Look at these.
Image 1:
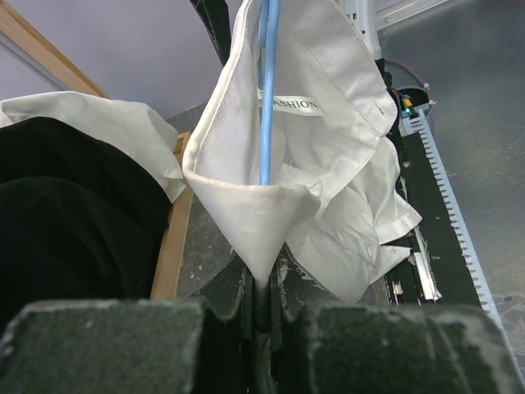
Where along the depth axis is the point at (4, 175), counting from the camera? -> 399 millimetres
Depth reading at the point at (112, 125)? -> 499 millimetres
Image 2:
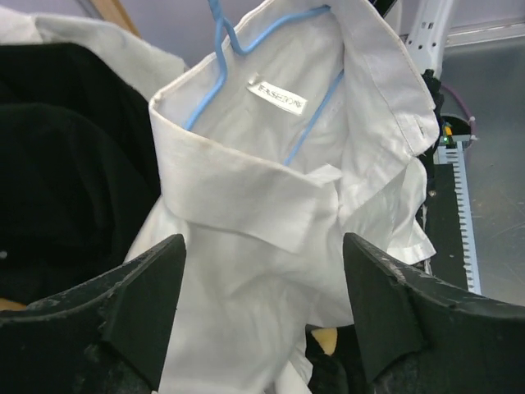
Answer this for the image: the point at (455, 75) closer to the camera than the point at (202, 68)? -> No
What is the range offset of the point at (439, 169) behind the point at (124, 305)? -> 467 millimetres
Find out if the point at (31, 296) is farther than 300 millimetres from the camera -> Yes
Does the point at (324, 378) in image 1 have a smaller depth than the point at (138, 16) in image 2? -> Yes
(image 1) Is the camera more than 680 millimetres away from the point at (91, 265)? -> No
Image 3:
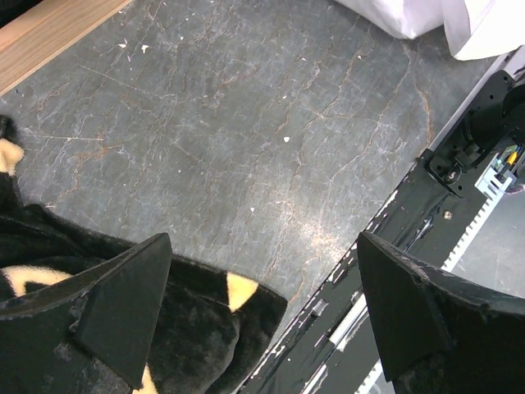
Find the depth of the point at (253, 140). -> 393 millimetres
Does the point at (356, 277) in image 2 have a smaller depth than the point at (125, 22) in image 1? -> Yes
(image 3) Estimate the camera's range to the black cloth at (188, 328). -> 301 millimetres
